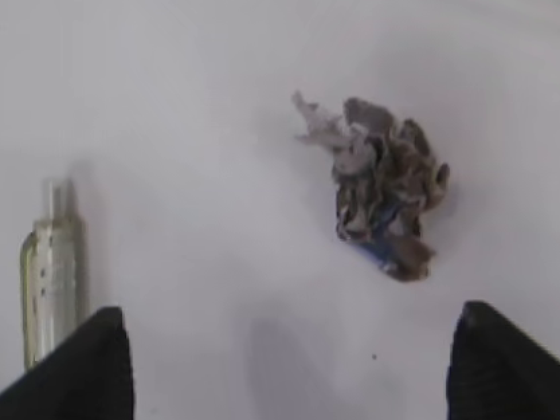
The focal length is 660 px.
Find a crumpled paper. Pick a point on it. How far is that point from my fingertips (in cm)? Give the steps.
Where the fingertips would meet: at (286, 324), depth ≈ 12.1 cm
Crumpled paper: at (383, 183), depth ≈ 15.8 cm
Forward = object depth - fingertip depth = 15.8 - 12.1 = 3.7 cm
Right of the fingertips ≈ 2.3 cm
Down from the fingertips ≈ -2.6 cm
Straight-line distance = √(forward² + right² + down²) = √(3.7² + 2.3² + (-2.6)²) = 5.1 cm
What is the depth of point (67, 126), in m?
0.183
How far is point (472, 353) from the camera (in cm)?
10.5
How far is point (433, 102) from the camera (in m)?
0.174
